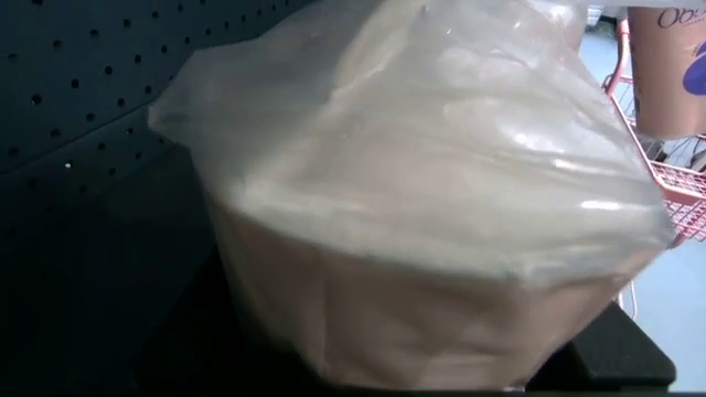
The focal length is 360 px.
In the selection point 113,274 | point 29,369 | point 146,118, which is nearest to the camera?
point 29,369

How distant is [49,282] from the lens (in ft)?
0.776

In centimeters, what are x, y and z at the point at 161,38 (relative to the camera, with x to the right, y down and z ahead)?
(-14.9, -13.4, 28.8)

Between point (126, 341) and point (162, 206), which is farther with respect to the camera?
point (162, 206)

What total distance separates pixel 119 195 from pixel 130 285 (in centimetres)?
8.8

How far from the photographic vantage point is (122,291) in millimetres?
239

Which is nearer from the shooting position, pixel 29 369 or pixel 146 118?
pixel 29 369

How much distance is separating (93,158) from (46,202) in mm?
43

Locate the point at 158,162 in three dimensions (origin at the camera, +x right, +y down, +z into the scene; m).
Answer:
(-0.169, -0.038, 0.321)

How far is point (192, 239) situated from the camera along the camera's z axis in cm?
27.3

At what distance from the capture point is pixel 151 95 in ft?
0.977

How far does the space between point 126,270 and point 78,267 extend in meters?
0.031

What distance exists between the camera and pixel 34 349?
0.690 ft

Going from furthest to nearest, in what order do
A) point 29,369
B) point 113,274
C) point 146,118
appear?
point 146,118
point 113,274
point 29,369

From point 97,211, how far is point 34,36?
0.404ft

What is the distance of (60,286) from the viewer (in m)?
0.236

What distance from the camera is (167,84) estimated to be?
1.010 ft

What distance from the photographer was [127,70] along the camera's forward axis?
0.272 metres

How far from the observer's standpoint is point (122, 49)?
0.865 ft

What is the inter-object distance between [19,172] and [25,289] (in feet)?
0.248

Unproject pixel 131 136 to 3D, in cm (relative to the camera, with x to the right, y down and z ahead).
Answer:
(-17.7, -5.7, 29.6)

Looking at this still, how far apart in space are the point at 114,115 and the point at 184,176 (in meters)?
0.070
